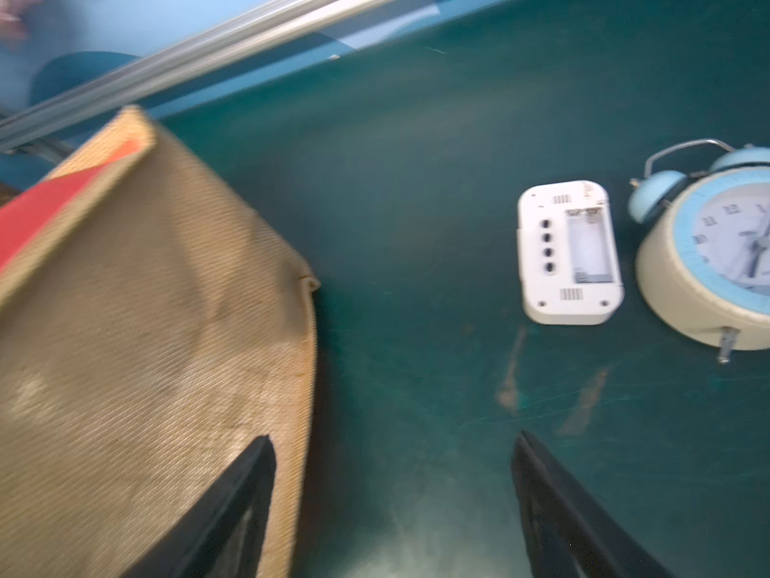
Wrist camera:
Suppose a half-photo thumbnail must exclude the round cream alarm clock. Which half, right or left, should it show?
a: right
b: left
b
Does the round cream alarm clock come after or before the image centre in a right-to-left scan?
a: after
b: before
b
